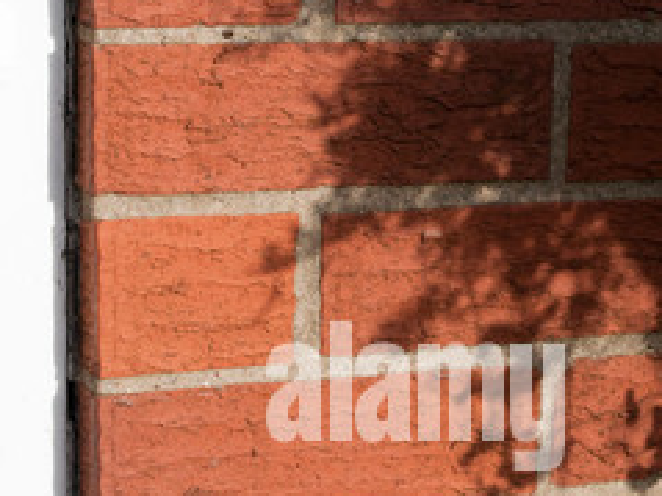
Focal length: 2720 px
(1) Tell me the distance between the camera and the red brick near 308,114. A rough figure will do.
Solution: 124 cm
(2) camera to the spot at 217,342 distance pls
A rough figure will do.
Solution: 125 cm
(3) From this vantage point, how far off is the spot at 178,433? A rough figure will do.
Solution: 125 cm
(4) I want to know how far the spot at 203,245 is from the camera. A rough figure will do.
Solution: 124 cm
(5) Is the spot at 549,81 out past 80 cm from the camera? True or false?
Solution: true
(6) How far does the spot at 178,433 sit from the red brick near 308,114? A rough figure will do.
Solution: 16 cm
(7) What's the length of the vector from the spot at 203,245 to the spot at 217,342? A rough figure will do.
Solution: 5 cm
